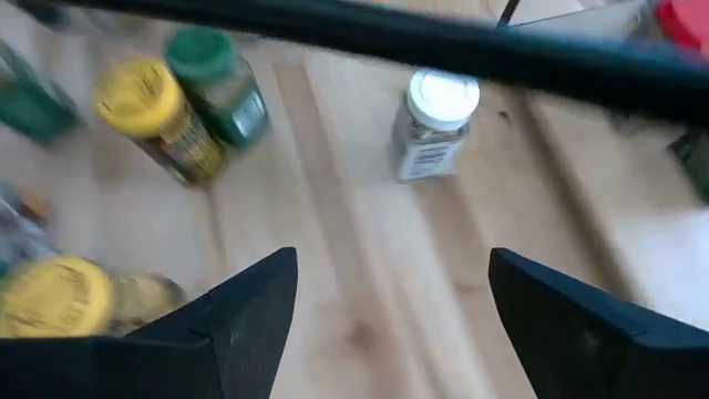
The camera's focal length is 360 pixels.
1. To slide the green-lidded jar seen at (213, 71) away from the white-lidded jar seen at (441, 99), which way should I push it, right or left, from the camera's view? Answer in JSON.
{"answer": "left"}
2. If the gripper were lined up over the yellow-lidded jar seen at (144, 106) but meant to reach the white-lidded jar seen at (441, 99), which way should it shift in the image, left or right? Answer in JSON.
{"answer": "right"}
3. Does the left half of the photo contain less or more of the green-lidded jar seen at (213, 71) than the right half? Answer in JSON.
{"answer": "more"}
